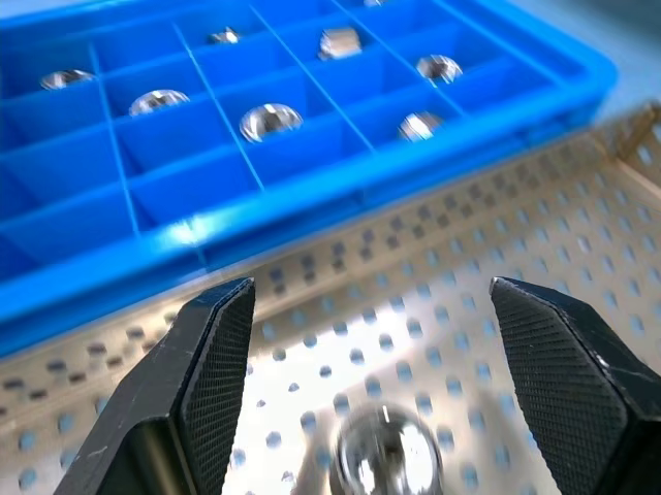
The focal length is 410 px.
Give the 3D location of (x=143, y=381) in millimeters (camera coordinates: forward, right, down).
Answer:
(62, -28, 20)

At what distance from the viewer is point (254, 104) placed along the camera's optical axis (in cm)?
23.6

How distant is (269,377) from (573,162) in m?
0.197

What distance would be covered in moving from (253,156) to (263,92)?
5.6 centimetres

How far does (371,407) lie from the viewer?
162 mm

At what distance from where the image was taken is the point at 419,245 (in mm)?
207

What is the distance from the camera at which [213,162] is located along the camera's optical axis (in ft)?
0.627

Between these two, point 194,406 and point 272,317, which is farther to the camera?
point 272,317

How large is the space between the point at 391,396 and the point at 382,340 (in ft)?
0.081

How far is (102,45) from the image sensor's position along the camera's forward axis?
0.267 meters

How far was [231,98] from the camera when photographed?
0.230 meters

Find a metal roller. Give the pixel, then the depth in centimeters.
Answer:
(384, 450), 13.0 centimeters

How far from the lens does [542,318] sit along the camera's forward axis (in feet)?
0.260

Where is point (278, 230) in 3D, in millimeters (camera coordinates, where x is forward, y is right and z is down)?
(163, -18, -8)

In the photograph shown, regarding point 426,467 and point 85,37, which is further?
point 85,37

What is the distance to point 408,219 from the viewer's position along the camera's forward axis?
0.190m

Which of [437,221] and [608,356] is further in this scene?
[437,221]

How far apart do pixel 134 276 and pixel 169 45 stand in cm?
21.1
